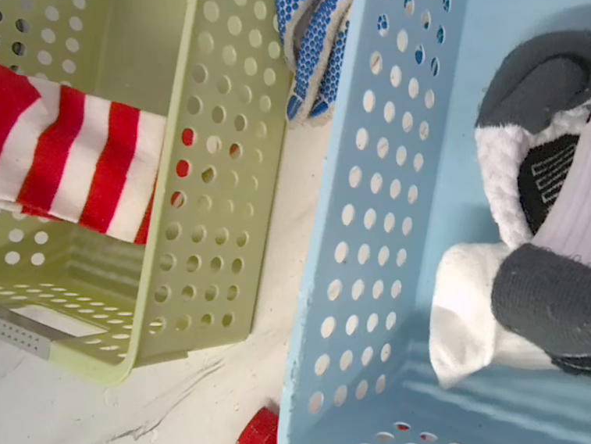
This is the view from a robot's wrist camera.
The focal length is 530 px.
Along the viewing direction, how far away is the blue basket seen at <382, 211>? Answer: About 23.8 centimetres
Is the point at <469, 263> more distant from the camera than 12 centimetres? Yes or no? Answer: Yes
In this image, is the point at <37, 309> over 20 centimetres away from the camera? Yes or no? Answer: Yes
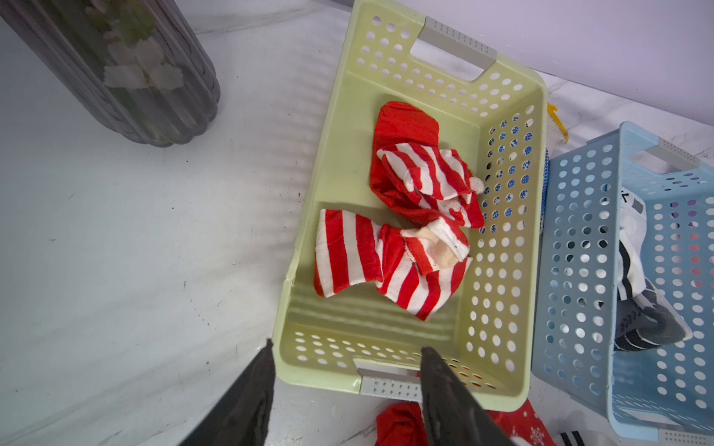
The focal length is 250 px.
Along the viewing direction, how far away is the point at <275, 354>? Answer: About 16.0 centimetres
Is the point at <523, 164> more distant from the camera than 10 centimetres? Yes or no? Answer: Yes
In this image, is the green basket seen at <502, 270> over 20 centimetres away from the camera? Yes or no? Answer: Yes
